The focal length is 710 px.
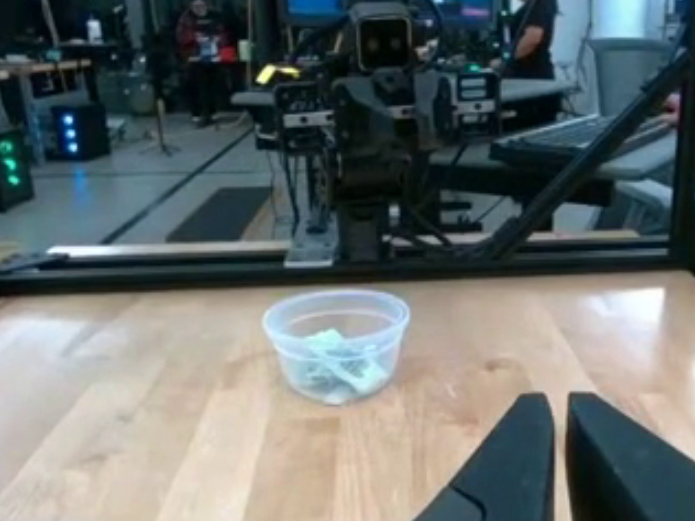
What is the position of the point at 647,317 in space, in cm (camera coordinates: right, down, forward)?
(28.0, 5.3, 62.7)

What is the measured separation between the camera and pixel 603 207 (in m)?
1.09

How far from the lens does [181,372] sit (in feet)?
1.93

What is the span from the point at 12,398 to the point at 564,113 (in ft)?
4.29

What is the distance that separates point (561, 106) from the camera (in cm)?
152.5

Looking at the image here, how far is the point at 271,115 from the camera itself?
600 millimetres

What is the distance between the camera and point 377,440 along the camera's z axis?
18.40 inches

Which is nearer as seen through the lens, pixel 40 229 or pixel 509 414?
pixel 509 414

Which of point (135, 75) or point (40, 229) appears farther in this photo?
point (135, 75)

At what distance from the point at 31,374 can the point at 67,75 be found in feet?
15.87

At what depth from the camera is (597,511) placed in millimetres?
81

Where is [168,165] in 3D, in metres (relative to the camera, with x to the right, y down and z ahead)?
(-1.081, -0.584, 4.767)

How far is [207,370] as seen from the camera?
58.9 cm

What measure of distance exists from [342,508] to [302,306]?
0.21 metres

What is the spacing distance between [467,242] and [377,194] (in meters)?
0.13

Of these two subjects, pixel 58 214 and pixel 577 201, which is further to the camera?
pixel 58 214

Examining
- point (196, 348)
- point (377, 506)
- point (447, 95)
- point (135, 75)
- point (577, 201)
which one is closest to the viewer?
point (377, 506)

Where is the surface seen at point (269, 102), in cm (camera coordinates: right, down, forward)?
(-5.8, -12.5, 59.4)

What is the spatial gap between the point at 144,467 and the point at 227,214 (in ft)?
10.51

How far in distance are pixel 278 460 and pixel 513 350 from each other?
22.5 centimetres

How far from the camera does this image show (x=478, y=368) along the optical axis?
55.5 cm

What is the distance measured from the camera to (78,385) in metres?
0.58

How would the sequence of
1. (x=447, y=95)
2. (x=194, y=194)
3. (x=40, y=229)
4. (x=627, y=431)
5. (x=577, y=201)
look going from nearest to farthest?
(x=627, y=431)
(x=447, y=95)
(x=577, y=201)
(x=40, y=229)
(x=194, y=194)
